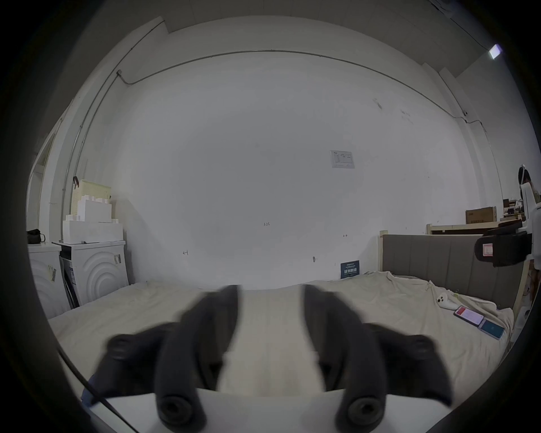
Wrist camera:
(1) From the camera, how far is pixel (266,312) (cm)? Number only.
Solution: 69.7
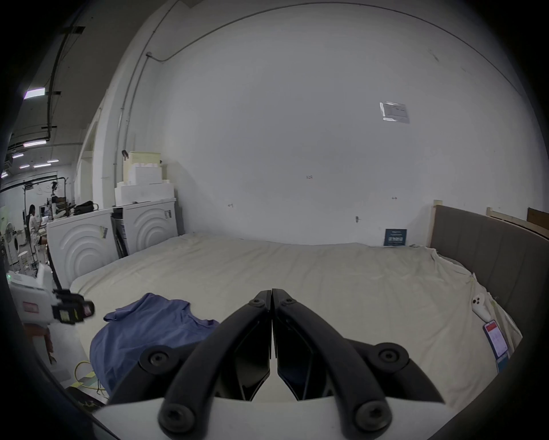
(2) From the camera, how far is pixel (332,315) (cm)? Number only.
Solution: 42.5
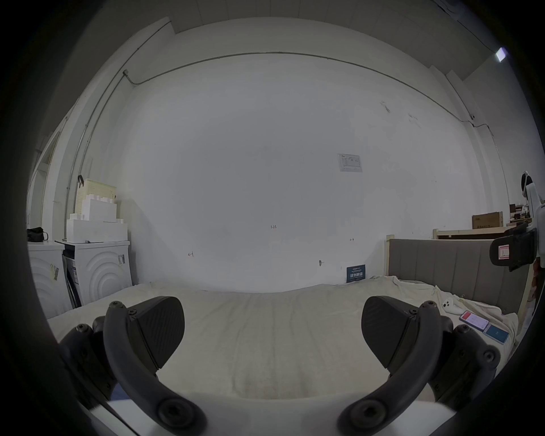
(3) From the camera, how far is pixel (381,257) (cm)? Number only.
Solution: 115.3
